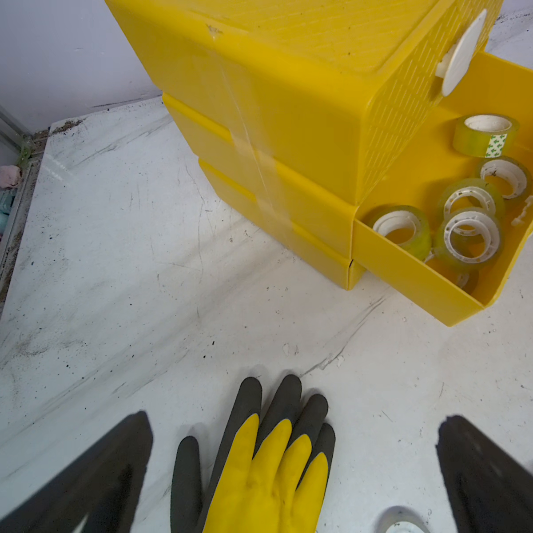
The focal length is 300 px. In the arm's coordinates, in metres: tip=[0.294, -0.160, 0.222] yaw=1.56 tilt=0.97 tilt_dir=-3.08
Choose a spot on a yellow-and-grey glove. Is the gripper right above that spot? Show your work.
Yellow-and-grey glove: at (270, 471)
Spot straight below the gripper: (322, 433)
Error right in the picture ≈ -0.044 m
Error up in the picture ≈ -0.025 m
Picture right, in the arm's axes = (cos(yaw), sin(yaw)) = (cos(1.56), sin(1.56)) = (0.011, 1.000)
Picture up, in the arm's axes = (-sin(yaw), cos(yaw)) = (-1.000, 0.011)
Move = error right * picture right + error up * picture up = -0.044 * (0.011, 1.000) + (-0.025) * (-1.000, 0.011) = (0.025, -0.044) m
New position = tip + move = (0.294, -0.160) + (0.025, -0.044) = (0.319, -0.204) m
Length of the move = sqrt(0.025^2 + (-0.044)^2) = 0.051 m
Lined up (within 0.02 m)? 0.051 >= 0.02, so no
